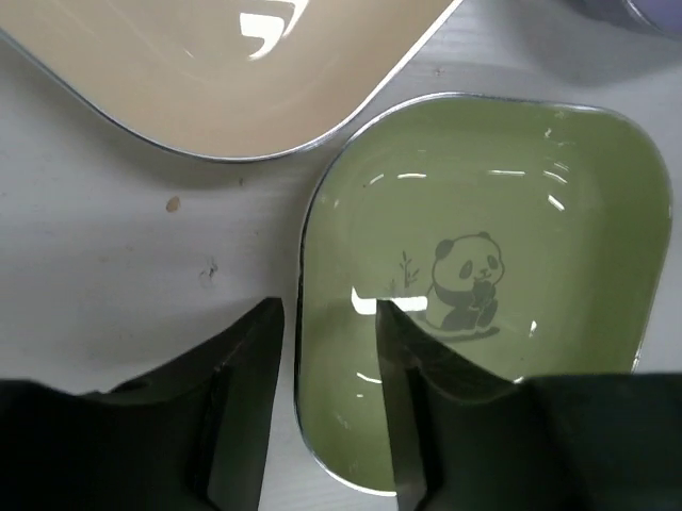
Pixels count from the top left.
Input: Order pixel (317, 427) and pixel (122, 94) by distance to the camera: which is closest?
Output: pixel (122, 94)
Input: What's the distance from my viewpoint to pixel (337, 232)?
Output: 15.3 cm
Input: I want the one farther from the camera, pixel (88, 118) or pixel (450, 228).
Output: pixel (450, 228)
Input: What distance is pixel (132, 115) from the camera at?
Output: 12.5 cm
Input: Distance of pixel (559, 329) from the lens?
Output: 19.1 cm
